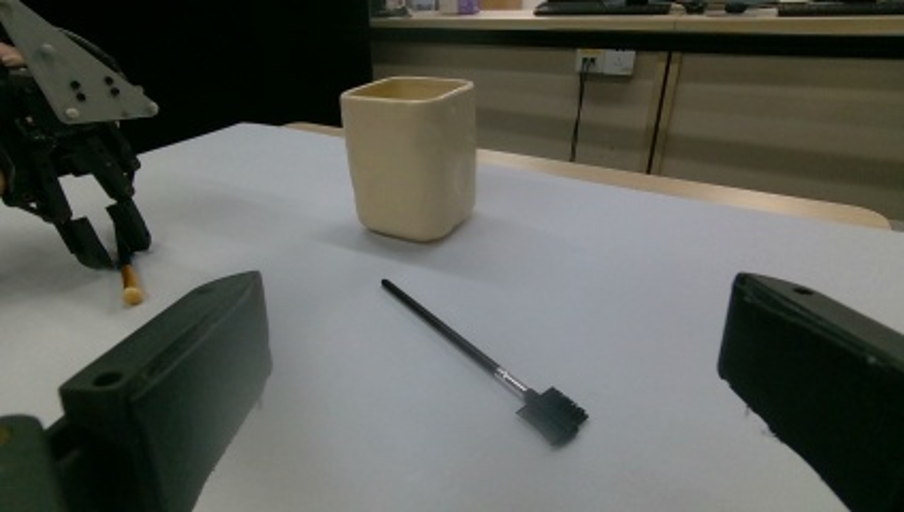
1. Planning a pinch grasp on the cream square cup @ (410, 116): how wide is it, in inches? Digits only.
3.8
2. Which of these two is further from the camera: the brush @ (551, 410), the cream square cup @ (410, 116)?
cream square cup
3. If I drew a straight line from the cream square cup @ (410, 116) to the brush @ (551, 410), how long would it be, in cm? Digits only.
20.2
